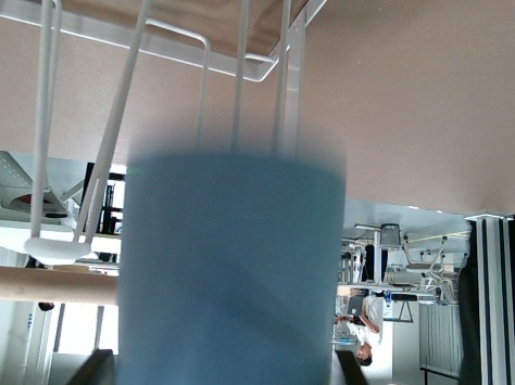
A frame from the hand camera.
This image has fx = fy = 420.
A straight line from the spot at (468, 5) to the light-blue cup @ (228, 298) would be 22 centimeters long.
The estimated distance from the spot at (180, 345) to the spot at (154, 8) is 20 centimeters.
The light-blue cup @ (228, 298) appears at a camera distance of 10 centimeters.
